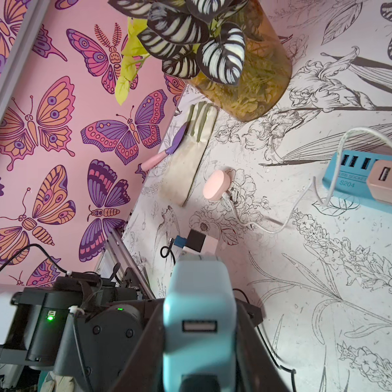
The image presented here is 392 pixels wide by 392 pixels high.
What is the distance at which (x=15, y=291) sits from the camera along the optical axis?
9.32 inches

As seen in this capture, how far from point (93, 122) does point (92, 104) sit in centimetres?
4.5

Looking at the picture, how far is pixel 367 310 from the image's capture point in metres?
0.229

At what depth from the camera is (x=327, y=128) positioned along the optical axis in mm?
315

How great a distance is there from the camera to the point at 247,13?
313 millimetres

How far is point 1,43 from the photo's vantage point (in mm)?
515

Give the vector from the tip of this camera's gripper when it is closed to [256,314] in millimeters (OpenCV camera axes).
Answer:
(80, 100, 203)

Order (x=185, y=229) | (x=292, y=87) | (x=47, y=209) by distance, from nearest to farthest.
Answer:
(x=292, y=87) → (x=185, y=229) → (x=47, y=209)

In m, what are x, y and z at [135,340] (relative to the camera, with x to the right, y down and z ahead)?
(-0.048, 0.107, 0.179)

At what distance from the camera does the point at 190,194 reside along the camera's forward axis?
20.03 inches

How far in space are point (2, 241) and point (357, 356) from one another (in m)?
0.810

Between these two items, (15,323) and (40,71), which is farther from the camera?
(40,71)

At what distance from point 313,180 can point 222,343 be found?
0.289 m

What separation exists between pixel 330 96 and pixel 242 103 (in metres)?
0.140

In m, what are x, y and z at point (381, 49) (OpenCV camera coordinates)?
(0.253, -0.186, 0.293)

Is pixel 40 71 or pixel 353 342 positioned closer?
pixel 353 342

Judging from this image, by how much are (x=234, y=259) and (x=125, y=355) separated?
22.8cm

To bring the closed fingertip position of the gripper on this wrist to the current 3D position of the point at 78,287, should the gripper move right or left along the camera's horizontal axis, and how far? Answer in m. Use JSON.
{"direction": "left", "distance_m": 0.134}

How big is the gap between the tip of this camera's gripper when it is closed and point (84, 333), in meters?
0.130

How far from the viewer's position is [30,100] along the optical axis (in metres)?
0.569

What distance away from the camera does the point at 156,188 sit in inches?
25.11

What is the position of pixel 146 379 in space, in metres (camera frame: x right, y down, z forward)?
(-0.014, 0.047, 0.062)

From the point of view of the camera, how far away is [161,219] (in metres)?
0.569

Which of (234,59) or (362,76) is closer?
(234,59)

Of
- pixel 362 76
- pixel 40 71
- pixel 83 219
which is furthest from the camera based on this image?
pixel 83 219

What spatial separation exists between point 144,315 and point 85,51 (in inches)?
26.20

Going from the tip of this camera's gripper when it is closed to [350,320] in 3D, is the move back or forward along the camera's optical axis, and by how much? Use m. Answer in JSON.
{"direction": "forward", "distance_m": 0.141}
